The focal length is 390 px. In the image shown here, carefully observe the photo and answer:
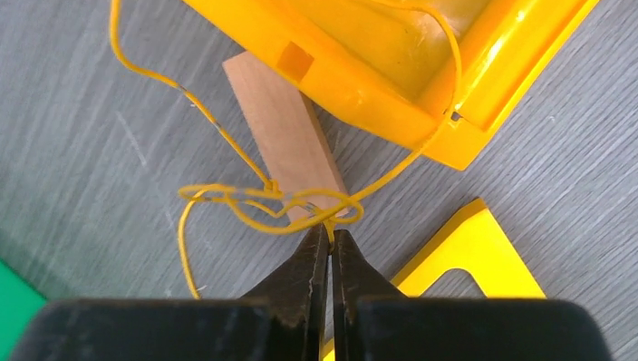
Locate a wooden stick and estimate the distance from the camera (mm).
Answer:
(287, 147), 163 mm

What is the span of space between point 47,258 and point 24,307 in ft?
0.087

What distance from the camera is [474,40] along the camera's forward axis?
11.8cm

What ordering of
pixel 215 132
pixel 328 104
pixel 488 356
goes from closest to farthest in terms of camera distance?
pixel 488 356
pixel 328 104
pixel 215 132

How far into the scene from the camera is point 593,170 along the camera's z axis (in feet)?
0.492

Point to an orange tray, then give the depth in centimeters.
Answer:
(387, 37), 15.5 centimeters

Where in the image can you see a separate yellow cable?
(224, 196)

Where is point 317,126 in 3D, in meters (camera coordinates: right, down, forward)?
(0.000, -0.022, 0.164)

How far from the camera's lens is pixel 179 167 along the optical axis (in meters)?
0.190

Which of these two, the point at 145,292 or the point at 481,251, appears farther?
the point at 145,292

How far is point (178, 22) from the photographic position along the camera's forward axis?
17.4cm

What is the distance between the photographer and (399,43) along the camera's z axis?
0.154 m

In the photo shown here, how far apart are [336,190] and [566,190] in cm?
9.4

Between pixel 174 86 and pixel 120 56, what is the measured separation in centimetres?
2.8

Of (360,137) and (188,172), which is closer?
(360,137)

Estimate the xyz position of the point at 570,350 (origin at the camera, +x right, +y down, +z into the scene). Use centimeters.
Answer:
(2.1, 1.4, 3.1)

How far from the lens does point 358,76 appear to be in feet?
0.311

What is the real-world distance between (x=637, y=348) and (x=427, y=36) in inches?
6.39

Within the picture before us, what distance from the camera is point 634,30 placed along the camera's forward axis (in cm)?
13.7

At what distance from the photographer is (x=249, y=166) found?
0.182 metres
